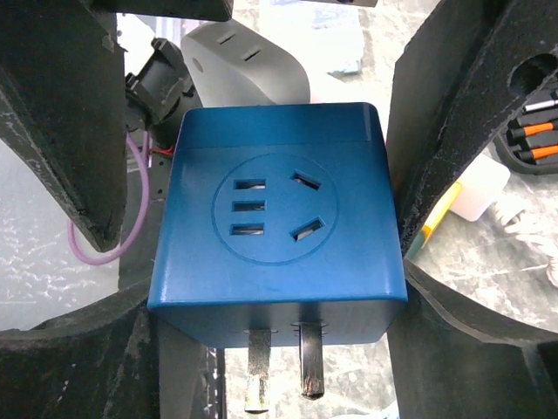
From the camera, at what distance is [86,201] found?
0.115 m

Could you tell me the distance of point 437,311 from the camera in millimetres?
81

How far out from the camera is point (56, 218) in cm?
52.0

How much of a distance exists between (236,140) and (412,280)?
6.2 cm

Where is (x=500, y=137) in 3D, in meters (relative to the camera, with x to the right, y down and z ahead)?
(0.252, -0.082, 0.406)

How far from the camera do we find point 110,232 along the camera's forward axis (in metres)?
0.130

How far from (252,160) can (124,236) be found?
16.99 inches

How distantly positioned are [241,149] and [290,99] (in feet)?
0.092

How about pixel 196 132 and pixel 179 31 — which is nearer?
pixel 196 132

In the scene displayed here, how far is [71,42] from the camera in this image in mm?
104

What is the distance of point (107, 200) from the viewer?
12.7 cm

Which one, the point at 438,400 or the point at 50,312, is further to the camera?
the point at 50,312

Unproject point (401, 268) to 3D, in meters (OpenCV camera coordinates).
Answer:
(0.028, 0.013, 0.084)

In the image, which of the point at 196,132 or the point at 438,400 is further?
the point at 196,132

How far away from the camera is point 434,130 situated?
0.083 meters

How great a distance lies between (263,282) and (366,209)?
0.030 m

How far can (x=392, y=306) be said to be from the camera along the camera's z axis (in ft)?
0.282
